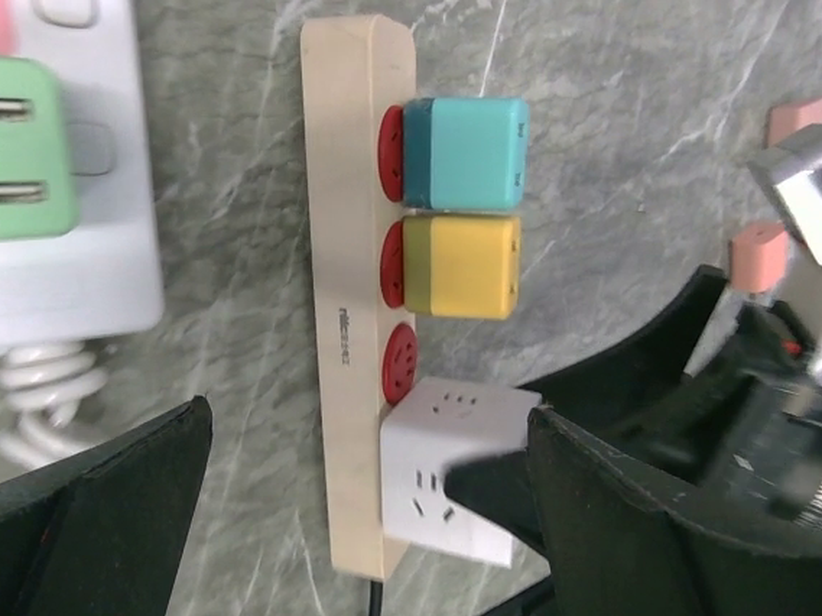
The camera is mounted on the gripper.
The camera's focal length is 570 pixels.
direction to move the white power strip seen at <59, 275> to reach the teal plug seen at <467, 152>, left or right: right
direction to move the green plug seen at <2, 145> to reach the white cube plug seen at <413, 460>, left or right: right
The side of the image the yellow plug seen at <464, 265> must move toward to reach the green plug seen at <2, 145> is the left.
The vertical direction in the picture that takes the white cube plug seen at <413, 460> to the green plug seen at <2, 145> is up.
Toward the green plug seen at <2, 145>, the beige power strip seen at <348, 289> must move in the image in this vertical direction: up.
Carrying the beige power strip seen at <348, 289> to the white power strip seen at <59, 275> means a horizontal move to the left in the frame.
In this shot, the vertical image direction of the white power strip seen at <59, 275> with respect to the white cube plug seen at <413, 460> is up.
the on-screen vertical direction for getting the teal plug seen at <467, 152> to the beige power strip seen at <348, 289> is down
